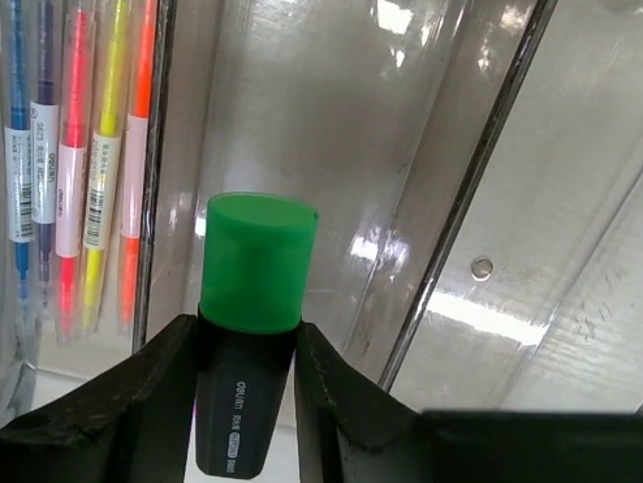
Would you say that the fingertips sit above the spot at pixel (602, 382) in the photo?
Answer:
Yes.
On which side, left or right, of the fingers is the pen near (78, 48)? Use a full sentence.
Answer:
To reach the pen near (78, 48), the hand has to go left.
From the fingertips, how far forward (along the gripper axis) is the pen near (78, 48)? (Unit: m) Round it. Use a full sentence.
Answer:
The approach-axis offset between the TCP and the pen near (78, 48) is 0.09 m.
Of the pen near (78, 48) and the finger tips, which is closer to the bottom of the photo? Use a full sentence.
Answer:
The finger tips are nearer the bottom of the photo than the pen near (78, 48).
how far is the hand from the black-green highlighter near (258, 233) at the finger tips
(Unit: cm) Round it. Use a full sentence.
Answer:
The black-green highlighter near (258, 233) sits 4 cm from the gripper's fingertips.
